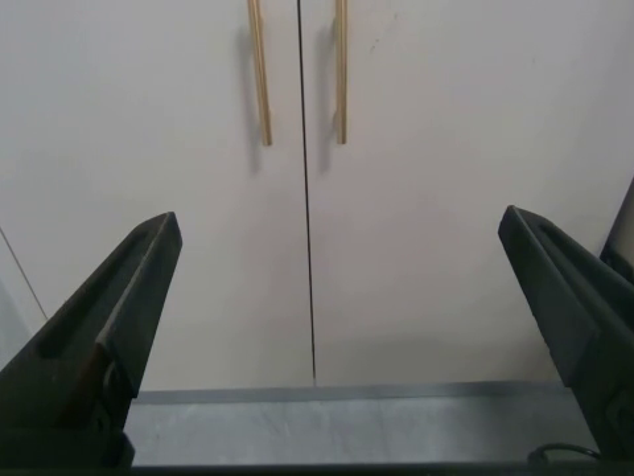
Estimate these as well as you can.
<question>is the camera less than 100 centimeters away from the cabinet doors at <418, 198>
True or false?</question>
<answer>true</answer>
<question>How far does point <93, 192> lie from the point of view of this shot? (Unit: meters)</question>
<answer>0.507 meters</answer>
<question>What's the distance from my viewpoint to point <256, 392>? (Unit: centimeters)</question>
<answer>80.1 centimeters</answer>
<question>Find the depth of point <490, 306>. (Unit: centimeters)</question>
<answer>63.2 centimeters</answer>
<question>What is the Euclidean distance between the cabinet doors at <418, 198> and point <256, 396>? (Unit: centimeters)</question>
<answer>50.7 centimeters</answer>
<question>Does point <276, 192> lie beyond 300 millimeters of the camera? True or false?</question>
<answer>true</answer>
